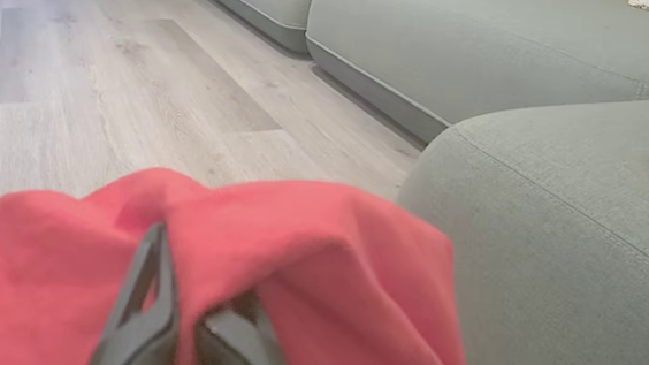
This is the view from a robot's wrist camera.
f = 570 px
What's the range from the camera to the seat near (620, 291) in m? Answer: 0.50 meters.
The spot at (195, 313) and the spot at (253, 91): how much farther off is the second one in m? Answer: 1.63 meters.
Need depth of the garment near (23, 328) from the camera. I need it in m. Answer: 0.10 meters.
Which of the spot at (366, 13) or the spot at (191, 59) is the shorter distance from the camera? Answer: The spot at (366, 13).
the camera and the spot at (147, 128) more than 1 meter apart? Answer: Yes.
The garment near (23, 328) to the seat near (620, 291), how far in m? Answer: 0.50 meters.
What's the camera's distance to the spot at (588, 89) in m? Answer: 1.06 meters.
